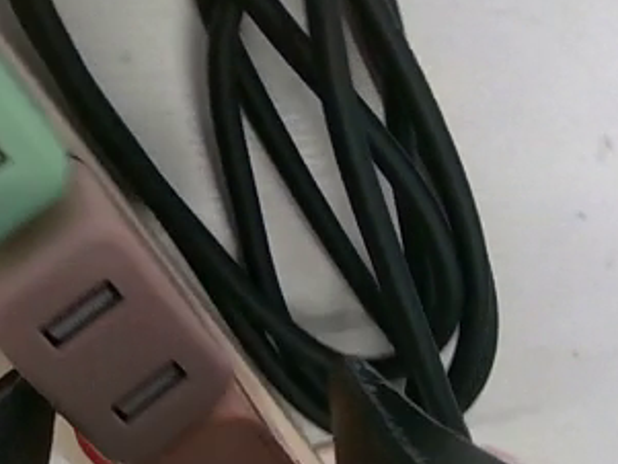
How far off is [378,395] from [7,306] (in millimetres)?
57

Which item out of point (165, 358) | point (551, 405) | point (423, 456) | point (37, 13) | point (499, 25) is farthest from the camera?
point (551, 405)

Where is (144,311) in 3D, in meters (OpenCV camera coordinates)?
(-0.025, 0.012, 0.119)

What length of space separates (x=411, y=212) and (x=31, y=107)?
0.106 metres

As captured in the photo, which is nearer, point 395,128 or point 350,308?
point 395,128

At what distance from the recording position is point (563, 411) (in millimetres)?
273

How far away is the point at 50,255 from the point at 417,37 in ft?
0.407

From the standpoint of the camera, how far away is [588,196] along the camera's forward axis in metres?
0.242

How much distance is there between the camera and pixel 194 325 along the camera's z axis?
124 millimetres

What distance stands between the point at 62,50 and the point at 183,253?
5.7cm

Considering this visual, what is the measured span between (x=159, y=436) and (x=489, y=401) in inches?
6.10

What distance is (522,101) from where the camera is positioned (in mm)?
222

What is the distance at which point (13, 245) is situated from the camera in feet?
0.371

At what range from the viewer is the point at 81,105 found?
0.167 meters

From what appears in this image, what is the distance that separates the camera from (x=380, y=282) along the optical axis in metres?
0.181

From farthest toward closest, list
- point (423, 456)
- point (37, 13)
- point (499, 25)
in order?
point (499, 25), point (37, 13), point (423, 456)

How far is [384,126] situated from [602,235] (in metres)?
0.091

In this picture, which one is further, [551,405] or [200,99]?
[551,405]

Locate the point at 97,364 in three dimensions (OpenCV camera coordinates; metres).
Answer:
(-0.032, 0.020, 0.120)

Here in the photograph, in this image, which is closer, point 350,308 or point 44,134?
point 44,134

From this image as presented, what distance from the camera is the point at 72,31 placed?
0.572ft

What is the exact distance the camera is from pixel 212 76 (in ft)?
0.593

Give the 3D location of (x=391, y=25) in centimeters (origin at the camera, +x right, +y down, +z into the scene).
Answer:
(1.8, -4.5, 17.7)
